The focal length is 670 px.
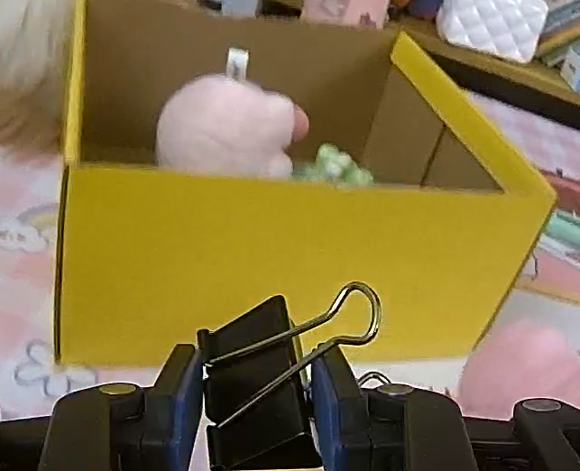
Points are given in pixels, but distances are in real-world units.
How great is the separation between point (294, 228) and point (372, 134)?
0.248m

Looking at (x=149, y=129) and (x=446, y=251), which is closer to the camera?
(x=446, y=251)

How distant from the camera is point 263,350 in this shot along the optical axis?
0.480ft

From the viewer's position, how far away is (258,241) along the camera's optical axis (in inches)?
11.37

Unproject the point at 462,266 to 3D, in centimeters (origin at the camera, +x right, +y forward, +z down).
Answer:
(8.7, 33.5, 1.6)

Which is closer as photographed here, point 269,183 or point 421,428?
point 421,428

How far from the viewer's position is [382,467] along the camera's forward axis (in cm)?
10.0

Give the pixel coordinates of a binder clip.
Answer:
[262, 387]

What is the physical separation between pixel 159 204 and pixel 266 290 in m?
0.072

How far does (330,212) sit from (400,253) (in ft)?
0.157

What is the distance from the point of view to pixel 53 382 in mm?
302

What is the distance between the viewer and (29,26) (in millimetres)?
418

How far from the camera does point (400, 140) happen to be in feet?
1.560

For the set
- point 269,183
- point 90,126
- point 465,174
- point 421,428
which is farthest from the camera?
point 90,126

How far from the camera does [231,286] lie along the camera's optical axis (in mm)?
302

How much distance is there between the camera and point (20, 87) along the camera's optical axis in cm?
44.3

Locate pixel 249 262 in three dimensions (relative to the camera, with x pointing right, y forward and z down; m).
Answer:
(-0.018, 0.295, 0.012)

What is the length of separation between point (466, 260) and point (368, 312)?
56mm
